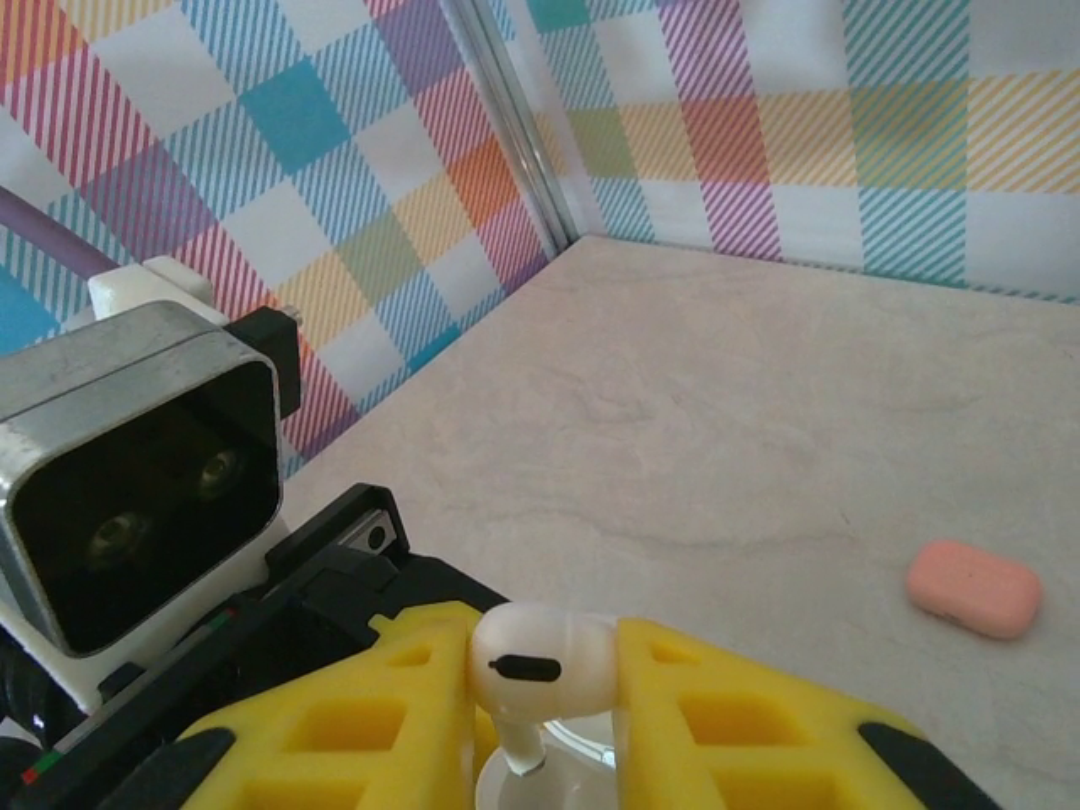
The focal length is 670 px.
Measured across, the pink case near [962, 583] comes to 0.042m.
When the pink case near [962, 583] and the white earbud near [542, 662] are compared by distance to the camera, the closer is the white earbud.
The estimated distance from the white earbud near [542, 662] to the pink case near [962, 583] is 0.369m.
